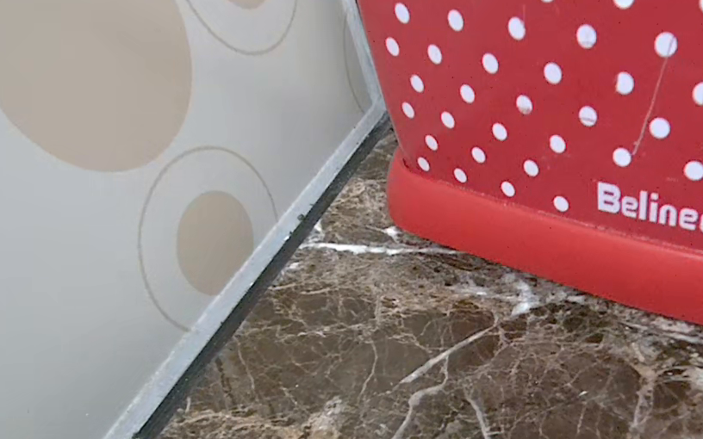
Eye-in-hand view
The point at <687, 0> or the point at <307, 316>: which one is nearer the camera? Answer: The point at <687, 0> is the nearer one.
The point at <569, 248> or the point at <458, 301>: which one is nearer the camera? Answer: The point at <569, 248> is the nearer one.
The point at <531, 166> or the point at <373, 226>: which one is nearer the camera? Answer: The point at <531, 166> is the nearer one.
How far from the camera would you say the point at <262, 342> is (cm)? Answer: 27.9 centimeters or so.
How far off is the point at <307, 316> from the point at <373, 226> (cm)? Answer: Best guess: 6.3 centimeters.
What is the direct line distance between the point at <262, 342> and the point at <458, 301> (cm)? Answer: The distance is about 9.2 centimeters.
